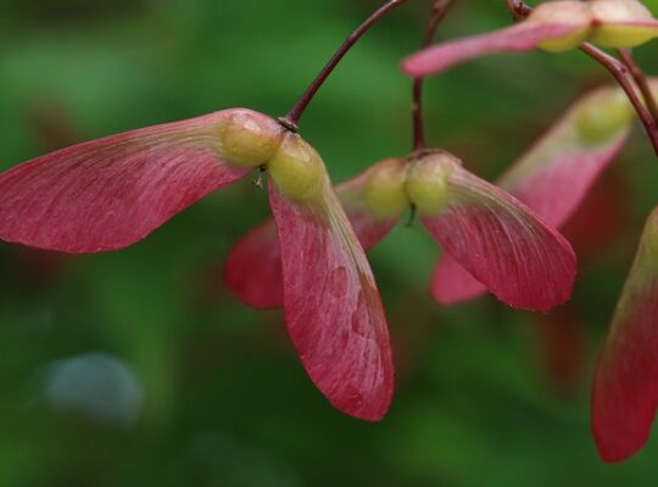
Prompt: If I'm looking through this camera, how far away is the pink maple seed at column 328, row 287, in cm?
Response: 14 centimetres

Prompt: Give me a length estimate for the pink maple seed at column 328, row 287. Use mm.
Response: 19 millimetres

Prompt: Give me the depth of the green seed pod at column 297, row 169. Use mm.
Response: 145 millimetres

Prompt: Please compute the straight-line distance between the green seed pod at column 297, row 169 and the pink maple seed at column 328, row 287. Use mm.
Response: 9 millimetres

